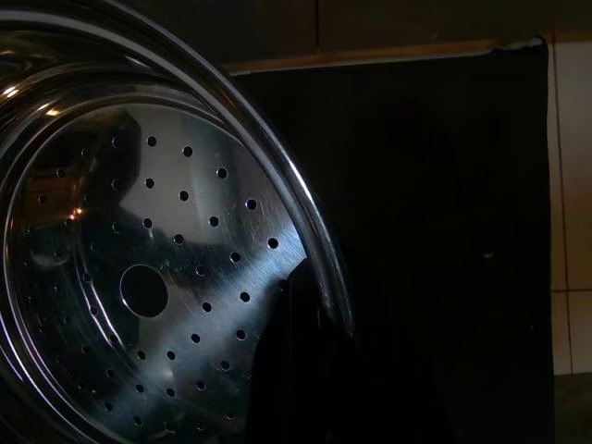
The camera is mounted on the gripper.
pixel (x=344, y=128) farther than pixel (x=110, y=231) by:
38.0 cm
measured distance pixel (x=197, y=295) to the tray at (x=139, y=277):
3.4 cm
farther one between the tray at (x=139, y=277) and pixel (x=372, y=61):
pixel (x=372, y=61)
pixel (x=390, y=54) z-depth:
54.0 cm
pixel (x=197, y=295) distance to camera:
17.3 cm
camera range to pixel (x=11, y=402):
18.8 cm
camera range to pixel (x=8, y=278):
19.5 cm
